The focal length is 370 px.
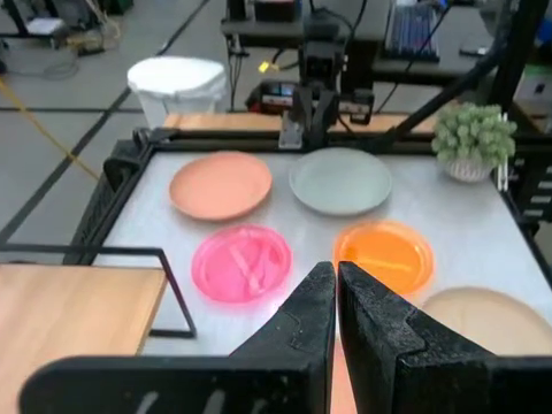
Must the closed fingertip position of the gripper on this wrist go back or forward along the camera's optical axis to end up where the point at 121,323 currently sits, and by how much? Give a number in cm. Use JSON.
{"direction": "forward", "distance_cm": 26.5}

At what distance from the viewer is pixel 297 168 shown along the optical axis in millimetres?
767

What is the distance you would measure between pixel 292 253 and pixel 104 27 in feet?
14.52

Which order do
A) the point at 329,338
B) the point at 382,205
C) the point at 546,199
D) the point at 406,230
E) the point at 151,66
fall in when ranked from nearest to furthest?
the point at 329,338 < the point at 406,230 < the point at 382,205 < the point at 546,199 < the point at 151,66

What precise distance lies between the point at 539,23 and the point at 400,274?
489 millimetres

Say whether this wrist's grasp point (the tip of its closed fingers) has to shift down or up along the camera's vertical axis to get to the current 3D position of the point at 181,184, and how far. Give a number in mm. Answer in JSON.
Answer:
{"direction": "up", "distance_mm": 63}

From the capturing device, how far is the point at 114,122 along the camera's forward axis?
2733 millimetres

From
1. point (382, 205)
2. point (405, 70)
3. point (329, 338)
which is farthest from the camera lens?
point (405, 70)

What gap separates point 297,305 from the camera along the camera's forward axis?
0.239ft

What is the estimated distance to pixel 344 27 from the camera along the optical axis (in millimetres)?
614

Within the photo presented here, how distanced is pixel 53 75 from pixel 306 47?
11.676 ft

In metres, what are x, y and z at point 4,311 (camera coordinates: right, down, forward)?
(-0.272, 0.105, 0.392)

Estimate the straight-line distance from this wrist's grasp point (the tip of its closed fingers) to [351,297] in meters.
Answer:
0.03

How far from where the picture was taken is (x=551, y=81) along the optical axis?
2.13m

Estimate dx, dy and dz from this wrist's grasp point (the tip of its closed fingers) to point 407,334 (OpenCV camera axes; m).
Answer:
(0.003, 0.001, -0.048)

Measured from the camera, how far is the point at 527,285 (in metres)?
0.53

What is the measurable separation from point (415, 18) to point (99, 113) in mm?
2430

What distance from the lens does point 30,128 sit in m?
2.70

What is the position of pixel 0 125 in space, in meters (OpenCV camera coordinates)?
(-1.926, -0.568, 2.756)

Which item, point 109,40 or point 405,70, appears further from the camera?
point 109,40

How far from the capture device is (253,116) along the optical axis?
0.94 metres

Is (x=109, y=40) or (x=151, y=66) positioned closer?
(x=151, y=66)

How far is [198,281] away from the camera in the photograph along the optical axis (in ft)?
1.90

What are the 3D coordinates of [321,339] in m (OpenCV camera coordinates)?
(0.007, 0.021, 0.060)

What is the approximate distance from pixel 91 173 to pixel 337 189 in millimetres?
1941

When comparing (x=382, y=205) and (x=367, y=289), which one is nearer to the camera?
(x=367, y=289)

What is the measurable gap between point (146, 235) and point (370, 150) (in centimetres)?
48.3
